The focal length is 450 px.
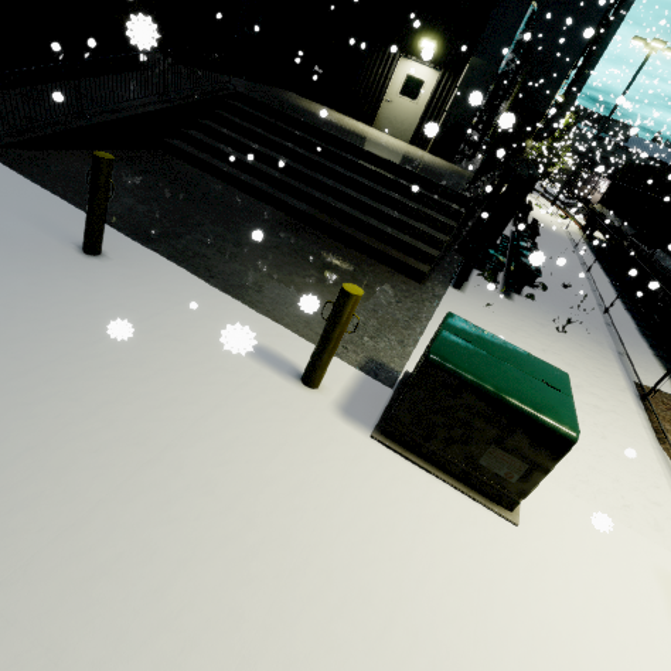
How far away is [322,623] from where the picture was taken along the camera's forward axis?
109 inches

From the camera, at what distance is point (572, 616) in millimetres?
3579

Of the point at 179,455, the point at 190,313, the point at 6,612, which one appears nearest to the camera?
the point at 6,612

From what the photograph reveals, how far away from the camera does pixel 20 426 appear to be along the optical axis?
300 cm

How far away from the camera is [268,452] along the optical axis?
3.73 m

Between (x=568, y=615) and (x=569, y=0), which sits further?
(x=569, y=0)

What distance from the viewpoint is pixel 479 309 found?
927 cm

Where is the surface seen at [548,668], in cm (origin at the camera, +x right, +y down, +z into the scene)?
(141, 222, 314)

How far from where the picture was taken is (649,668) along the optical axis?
3478 mm

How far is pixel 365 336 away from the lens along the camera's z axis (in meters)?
6.26

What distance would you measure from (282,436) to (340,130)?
34.2 feet

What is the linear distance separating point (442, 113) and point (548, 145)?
2201 inches

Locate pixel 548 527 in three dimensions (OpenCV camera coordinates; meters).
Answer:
(1.95, 1.77, 4.32)

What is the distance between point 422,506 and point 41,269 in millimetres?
4403

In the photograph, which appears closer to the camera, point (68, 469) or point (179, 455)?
point (68, 469)

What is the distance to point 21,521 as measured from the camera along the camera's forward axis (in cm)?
253

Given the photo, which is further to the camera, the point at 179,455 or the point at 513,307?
the point at 513,307

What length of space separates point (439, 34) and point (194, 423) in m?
16.3

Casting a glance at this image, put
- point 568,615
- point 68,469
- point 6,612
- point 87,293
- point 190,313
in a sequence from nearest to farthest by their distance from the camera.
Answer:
point 6,612
point 68,469
point 568,615
point 87,293
point 190,313

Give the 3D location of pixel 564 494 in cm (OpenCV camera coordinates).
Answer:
(235, 165, 486)

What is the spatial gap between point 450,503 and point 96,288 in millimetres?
4108

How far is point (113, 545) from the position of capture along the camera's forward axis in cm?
263

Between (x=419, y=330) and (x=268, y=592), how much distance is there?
497 centimetres
